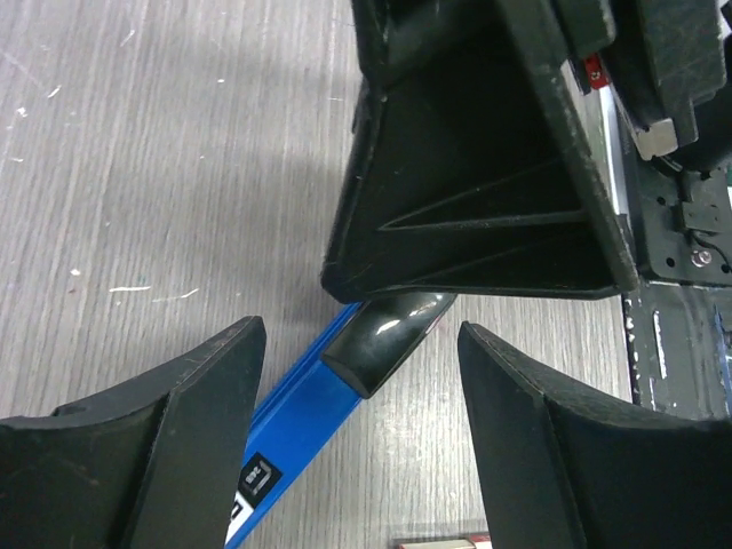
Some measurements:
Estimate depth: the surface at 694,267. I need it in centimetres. 26.8cm
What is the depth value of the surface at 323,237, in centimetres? 23.2cm
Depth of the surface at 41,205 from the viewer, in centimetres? 20.6cm
